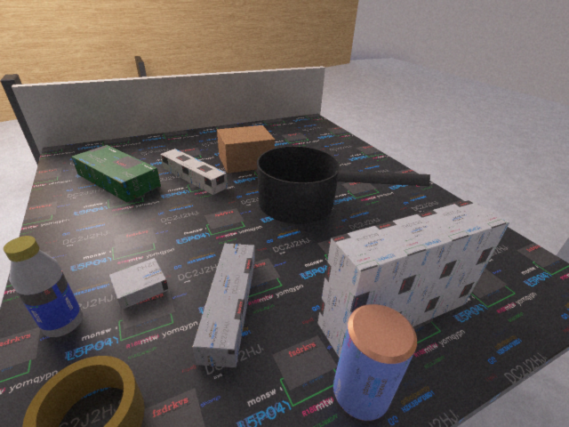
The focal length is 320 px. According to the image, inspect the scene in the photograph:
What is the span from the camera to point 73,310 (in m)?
0.430

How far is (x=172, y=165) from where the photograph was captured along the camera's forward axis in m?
0.786

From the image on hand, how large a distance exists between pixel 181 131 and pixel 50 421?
85.0 cm

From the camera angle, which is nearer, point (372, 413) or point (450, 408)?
point (372, 413)

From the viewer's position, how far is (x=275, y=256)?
1.875ft

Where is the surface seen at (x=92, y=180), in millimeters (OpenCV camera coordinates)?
(-441, -76, 743)

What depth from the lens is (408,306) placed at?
42.0 cm

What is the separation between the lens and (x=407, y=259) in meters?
0.354

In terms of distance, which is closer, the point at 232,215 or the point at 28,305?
the point at 28,305

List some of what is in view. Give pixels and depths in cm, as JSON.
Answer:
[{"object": "can", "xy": [372, 360], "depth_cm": 29.4}, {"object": "bottle", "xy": [42, 287], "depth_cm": 38.2}, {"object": "box", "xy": [225, 308], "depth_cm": 42.8}]

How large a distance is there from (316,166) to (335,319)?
1.362 ft

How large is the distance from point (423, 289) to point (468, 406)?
0.137 m

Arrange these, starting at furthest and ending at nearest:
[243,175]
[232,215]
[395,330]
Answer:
[243,175]
[232,215]
[395,330]

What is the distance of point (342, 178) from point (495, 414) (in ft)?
2.915

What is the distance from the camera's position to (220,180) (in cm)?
72.8

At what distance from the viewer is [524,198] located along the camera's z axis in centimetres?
197.7

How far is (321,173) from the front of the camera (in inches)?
29.23

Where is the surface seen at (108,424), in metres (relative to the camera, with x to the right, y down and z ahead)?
(-0.165, 0.198, 0.304)
